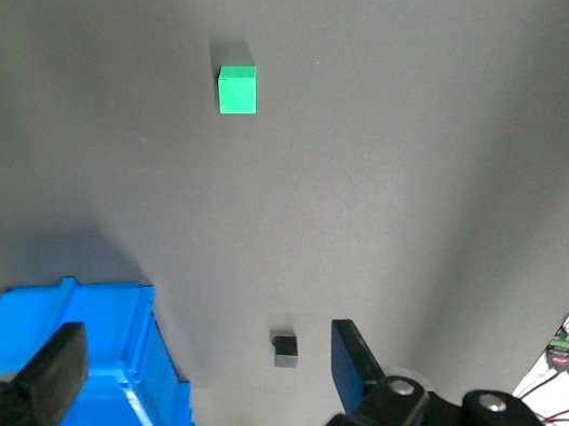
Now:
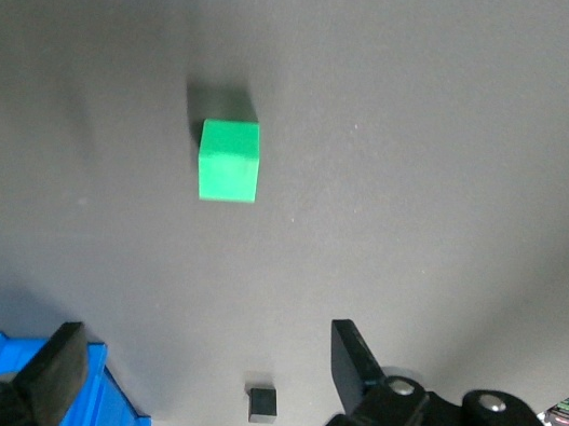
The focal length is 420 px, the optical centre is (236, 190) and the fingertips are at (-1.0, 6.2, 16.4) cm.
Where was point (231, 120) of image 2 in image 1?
[237, 65]
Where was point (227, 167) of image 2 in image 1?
[236, 87]
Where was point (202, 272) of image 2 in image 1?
[226, 199]
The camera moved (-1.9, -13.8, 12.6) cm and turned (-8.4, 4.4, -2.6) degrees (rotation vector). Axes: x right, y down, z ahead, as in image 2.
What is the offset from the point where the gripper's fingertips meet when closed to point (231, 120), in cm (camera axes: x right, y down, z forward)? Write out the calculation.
Same point in image 1: (237, 65)
Lens distortion: small
Without the rotation = (237, 65) rotated by (8.4, -4.4, 2.6) degrees = (211, -7)
Shift in y = -7 - 120 = -127 px
Pixels from centre = -7 - 190 = -197 px
Depth = (focal length * move down - pixels from centre * move ahead) / shift = (420 * (-13.8) - (-197) * 12.6) / (-127) = (-5796 - (-2482.2)) / (-127) = -3313.8 / (-127) = 26.1 cm
Right of the camera = (x - centre x) * depth / focal length = (231 - 236) * 26.1 / 420 = -0.3 cm
Down from the camera = (y - centre y) * depth / focal length = (120 - 190) * 26.1 / 420 = -4.3 cm
Offset = (right, down, depth) - fingertips = (-0.3, -4.3, 26.1) - (-1.0, 6.2, 16.4) = (0.7, -10.5, 9.7) cm
Is that point where the fingertips would close? no
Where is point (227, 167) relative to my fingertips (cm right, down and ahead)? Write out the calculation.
Same point in image 1: (236, 87)
Lens distortion: small
Without the rotation = (236, 87) rotated by (8.4, -4.4, 2.6) degrees = (209, 18)
Shift in y = 18 - 167 = -149 px
Pixels from centre = 18 - 190 = -172 px
Depth = (focal length * move down - pixels from centre * move ahead) / shift = (420 * (-13.8) - (-172) * 12.6) / (-149) = (-5796 - (-2167.2)) / (-149) = -3628.8 / (-149) = 24.4 cm
Right of the camera = (x - centre x) * depth / focal length = (227 - 236) * 24.4 / 420 = -0.5 cm
Down from the camera = (y - centre y) * depth / focal length = (167 - 190) * 24.4 / 420 = -1.3 cm
Offset = (right, down, depth) - fingertips = (-0.5, -1.3, 24.4) - (-1.0, 6.2, 16.4) = (0.5, -7.5, 8.0) cm
Is that point where the fingertips would close? no
